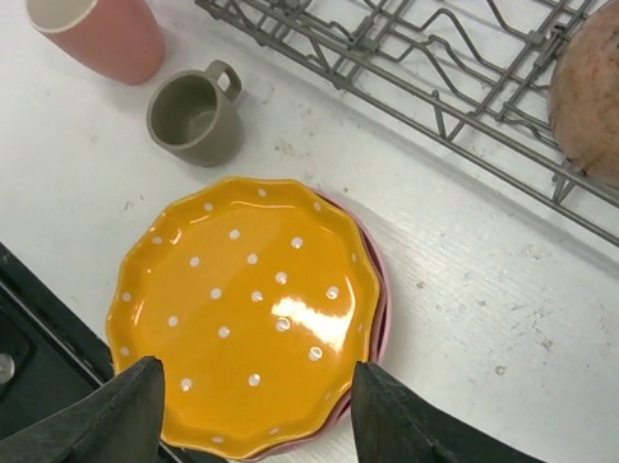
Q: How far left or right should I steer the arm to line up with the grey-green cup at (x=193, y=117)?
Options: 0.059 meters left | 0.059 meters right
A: 0.059 meters left
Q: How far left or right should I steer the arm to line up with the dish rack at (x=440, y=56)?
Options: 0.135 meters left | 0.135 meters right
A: 0.135 meters right
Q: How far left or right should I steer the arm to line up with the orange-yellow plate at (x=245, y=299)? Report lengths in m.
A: 0.011 meters left.
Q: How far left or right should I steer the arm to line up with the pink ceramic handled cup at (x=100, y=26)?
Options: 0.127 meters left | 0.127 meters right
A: 0.127 meters left
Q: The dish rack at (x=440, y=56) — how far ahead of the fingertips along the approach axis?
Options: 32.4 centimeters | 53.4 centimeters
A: 32.4 centimeters
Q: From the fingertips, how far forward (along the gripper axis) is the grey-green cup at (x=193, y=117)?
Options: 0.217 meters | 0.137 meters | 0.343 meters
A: 0.343 meters
